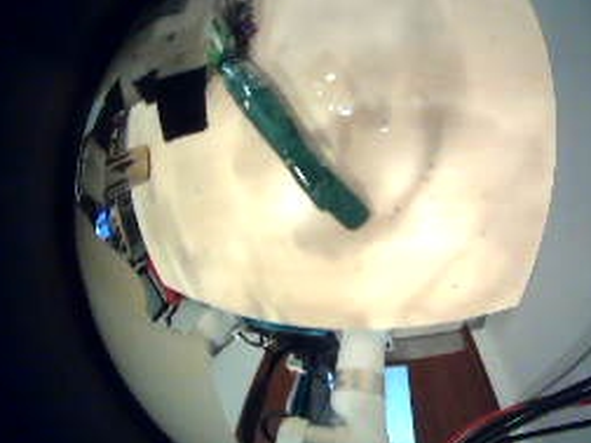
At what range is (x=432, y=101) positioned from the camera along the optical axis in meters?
0.125

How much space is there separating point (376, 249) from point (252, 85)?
25.6 cm

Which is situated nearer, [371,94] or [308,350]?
[371,94]

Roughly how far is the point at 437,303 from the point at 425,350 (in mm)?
1583

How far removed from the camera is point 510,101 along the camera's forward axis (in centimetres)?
6.6

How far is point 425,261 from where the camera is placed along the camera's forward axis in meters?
0.197

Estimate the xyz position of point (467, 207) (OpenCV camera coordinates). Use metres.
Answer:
(0.205, -0.015, 0.143)

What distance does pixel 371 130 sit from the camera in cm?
17.1

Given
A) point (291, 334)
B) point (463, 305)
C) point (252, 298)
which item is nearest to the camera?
point (463, 305)

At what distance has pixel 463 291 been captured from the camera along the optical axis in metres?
0.186

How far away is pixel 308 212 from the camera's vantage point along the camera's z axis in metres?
0.248

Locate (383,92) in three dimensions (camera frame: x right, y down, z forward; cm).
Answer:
(8.0, -14.5, 15.0)

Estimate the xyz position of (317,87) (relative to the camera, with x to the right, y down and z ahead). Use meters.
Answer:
(0.010, -0.157, 0.184)

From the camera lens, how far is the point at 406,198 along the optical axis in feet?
0.587

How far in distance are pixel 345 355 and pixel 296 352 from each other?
34.2cm

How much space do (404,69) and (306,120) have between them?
0.132m

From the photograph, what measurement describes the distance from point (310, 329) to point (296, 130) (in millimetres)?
461

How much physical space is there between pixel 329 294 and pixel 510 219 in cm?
31.5

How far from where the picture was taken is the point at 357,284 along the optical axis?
0.861 feet

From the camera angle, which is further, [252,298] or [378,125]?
[252,298]

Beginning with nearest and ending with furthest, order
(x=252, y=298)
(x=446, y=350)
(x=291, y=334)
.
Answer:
(x=252, y=298) → (x=291, y=334) → (x=446, y=350)

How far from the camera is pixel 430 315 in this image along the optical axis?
0.231m
